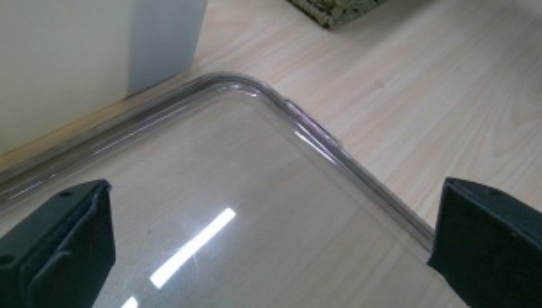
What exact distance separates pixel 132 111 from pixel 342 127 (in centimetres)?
11.4

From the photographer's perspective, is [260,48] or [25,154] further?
[260,48]

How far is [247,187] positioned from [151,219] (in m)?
0.046

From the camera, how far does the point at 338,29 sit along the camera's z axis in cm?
28.0

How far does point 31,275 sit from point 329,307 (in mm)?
123

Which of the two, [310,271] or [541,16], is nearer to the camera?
[310,271]

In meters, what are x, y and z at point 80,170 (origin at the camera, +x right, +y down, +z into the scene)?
(-0.080, 0.007, 0.156)

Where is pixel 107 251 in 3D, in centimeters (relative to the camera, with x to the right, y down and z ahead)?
(-3.9, 2.3, 8.7)

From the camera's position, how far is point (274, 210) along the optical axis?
0.173 meters

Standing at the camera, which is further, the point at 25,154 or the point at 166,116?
the point at 166,116

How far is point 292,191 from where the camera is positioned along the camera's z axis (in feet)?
0.600

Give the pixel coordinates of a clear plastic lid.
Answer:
(233,226)

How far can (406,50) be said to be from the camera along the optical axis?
288mm

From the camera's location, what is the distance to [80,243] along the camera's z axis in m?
0.073

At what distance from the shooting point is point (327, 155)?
0.203 m

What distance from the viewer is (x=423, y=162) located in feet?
0.735

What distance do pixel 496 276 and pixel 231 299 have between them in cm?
9.5

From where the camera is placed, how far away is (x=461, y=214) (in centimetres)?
8.5
